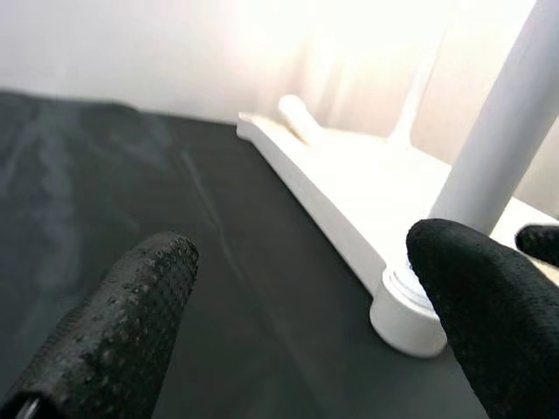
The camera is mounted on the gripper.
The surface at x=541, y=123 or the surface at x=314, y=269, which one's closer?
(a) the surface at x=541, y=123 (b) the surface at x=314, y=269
a
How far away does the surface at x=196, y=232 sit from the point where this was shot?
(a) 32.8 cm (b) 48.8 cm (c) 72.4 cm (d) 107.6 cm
a
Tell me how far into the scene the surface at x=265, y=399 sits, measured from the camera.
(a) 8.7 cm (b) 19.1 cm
b
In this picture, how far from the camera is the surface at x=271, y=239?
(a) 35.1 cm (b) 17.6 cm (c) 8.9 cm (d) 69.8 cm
a
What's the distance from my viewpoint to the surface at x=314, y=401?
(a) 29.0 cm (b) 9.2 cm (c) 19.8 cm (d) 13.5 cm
c
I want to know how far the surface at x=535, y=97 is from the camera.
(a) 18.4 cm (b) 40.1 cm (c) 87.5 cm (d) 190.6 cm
a
